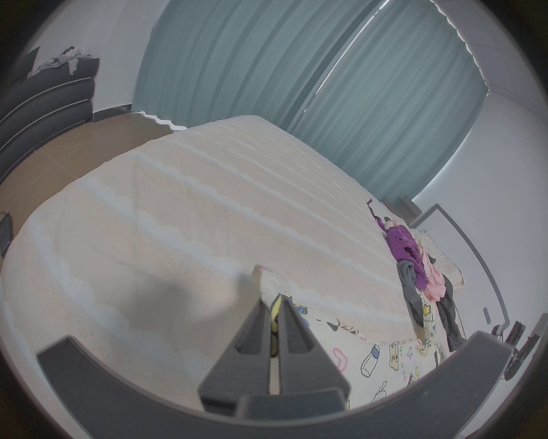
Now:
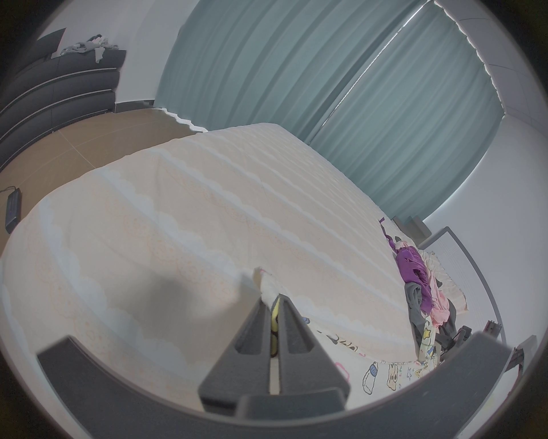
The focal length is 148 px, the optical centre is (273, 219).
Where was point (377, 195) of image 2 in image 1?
[364, 178]
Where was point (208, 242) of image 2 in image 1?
[186, 234]
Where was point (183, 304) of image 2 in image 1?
[164, 295]
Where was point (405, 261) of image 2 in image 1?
[395, 240]
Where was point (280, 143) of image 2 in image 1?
[260, 134]
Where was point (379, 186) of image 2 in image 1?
[365, 169]
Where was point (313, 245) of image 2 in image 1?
[295, 229]
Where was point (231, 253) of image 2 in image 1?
[210, 242]
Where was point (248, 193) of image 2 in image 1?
[226, 184]
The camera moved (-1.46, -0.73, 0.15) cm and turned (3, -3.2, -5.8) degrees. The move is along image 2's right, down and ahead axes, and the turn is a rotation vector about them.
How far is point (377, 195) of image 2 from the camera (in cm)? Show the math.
In image 1: (364, 178)
Lens distortion: too large to triangulate
Depth ≈ 135.4 cm
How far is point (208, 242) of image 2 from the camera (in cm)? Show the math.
In image 1: (186, 234)
Lens distortion: too large to triangulate
Depth ≈ 11.7 cm
